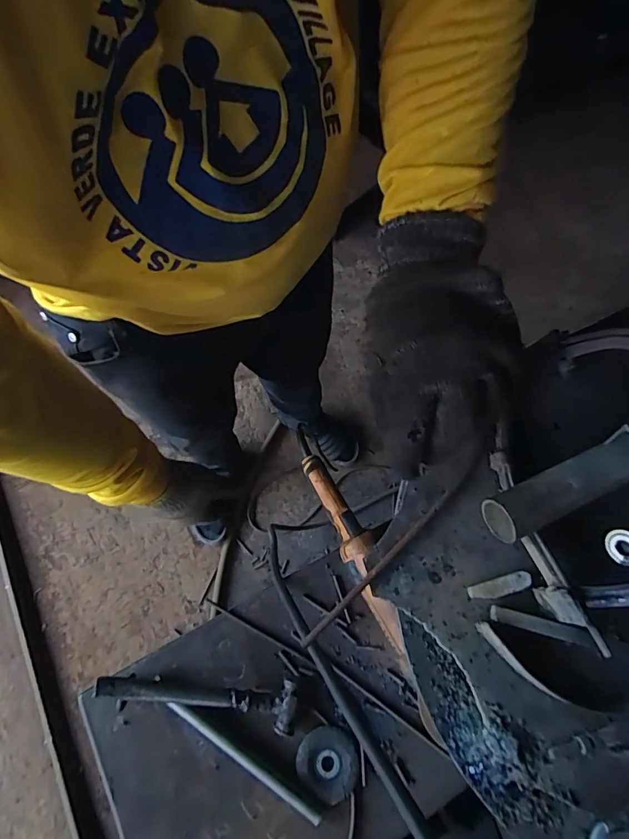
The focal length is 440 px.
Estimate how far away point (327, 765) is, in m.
0.531
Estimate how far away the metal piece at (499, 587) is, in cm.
31.7
